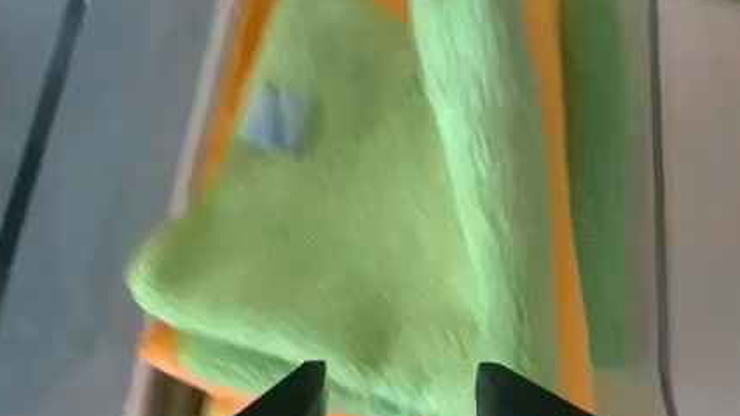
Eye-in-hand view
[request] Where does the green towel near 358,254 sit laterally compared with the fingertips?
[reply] left by 0.008 metres
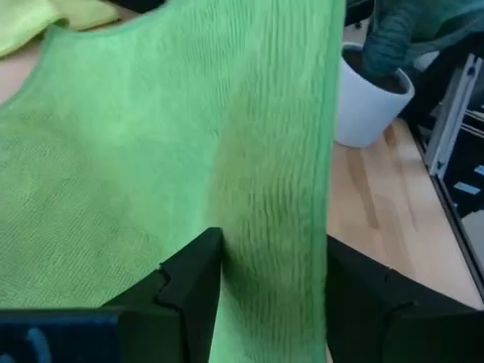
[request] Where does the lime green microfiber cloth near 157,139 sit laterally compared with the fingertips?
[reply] left by 0.063 metres
